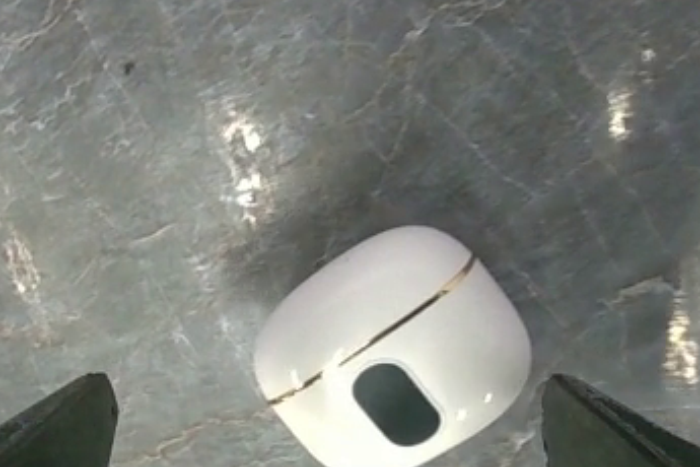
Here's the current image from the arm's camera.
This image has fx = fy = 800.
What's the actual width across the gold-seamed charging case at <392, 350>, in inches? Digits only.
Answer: 2.0
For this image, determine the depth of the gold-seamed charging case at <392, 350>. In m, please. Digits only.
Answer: 0.151
